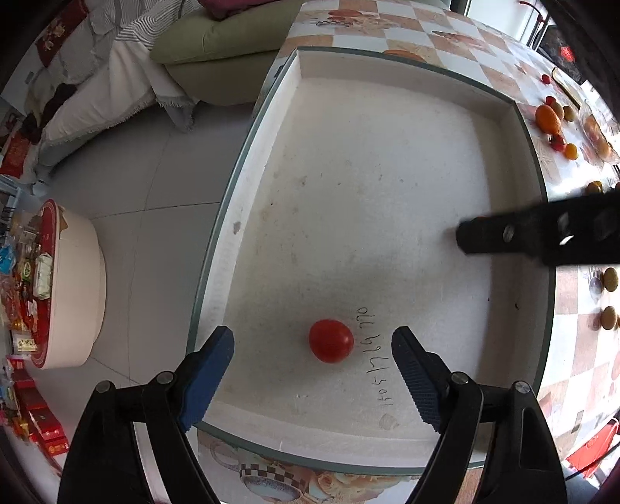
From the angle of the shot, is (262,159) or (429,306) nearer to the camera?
(429,306)

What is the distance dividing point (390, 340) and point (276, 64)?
0.28 m

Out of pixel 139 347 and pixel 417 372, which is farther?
pixel 139 347

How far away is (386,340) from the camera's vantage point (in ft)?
0.42

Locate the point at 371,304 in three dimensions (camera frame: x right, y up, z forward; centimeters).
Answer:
(3.4, -2.3, 13.2)

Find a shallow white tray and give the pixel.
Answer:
(388,163)

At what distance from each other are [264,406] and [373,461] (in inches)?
2.92

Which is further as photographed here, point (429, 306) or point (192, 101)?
point (192, 101)

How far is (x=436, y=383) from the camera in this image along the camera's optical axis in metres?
0.07

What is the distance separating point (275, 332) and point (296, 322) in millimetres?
14

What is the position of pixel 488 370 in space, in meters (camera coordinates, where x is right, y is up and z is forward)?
(0.119, -0.071, 0.117)

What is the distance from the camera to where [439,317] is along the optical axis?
0.13 m

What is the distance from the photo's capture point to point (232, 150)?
83.5cm

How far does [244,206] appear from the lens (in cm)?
14.1

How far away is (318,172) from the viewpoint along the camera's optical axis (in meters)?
0.15

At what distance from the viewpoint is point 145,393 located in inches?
2.27

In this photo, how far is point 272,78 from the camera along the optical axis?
186 mm

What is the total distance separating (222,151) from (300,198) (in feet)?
2.88
